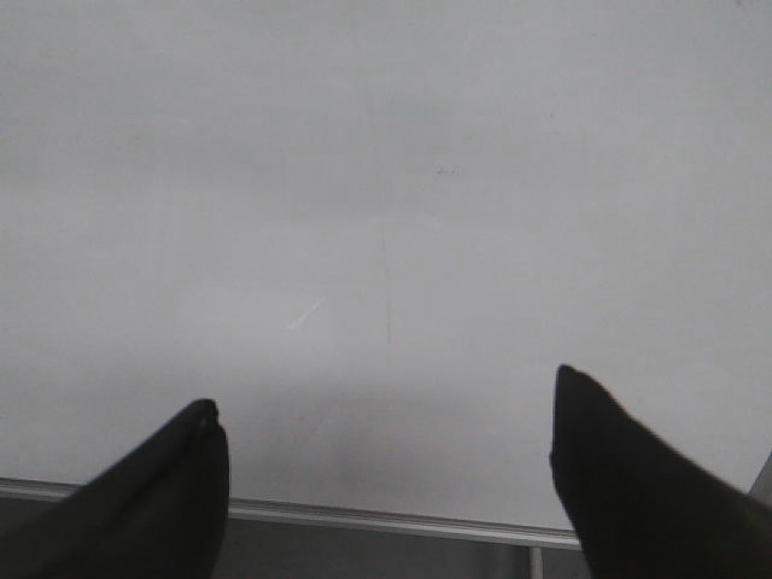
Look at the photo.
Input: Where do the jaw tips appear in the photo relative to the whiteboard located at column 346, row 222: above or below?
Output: below
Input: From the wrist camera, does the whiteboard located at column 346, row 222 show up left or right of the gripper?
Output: left
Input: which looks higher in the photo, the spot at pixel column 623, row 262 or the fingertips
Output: the spot at pixel column 623, row 262
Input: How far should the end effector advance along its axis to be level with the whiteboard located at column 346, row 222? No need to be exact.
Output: 19cm
